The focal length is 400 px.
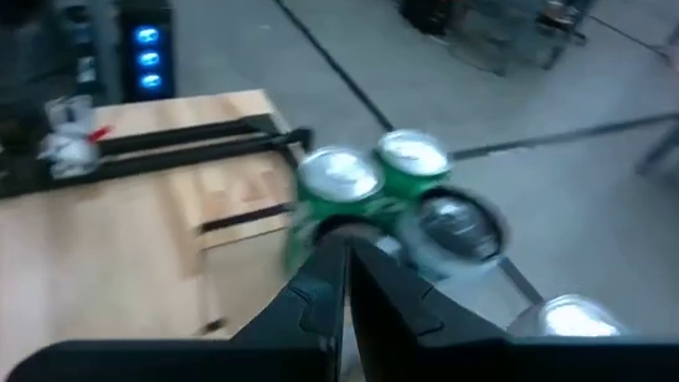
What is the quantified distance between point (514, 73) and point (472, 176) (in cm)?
140.1

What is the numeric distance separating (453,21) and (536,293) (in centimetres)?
242.2

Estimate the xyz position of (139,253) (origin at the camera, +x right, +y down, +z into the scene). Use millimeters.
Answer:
(-257, 81, 501)

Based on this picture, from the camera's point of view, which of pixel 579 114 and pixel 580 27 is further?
pixel 580 27

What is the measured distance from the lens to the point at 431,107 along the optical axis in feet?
8.322

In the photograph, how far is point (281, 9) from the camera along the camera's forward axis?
318.8 centimetres

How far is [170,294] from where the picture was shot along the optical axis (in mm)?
472

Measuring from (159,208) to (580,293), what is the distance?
1760mm

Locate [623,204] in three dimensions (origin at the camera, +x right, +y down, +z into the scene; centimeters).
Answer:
(150.4, 7.0, 221.3)

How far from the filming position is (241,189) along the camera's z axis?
2.014ft

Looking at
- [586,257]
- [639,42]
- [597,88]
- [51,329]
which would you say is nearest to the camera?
[51,329]

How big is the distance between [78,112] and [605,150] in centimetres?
286.1

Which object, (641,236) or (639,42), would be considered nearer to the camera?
(641,236)

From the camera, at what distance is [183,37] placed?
256.1 centimetres

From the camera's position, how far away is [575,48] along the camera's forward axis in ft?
11.913

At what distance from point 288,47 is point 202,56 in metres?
0.596

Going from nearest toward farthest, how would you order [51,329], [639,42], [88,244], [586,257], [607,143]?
1. [51,329]
2. [88,244]
3. [586,257]
4. [607,143]
5. [639,42]

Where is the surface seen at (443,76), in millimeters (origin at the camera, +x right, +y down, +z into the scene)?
(725, -805, 2864)

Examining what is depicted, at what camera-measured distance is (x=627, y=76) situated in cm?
346.4

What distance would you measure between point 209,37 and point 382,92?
3.978 ft

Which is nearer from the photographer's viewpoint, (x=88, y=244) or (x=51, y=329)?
(x=51, y=329)

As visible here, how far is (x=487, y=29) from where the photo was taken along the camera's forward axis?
3253 mm

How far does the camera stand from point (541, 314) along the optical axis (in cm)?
23.7
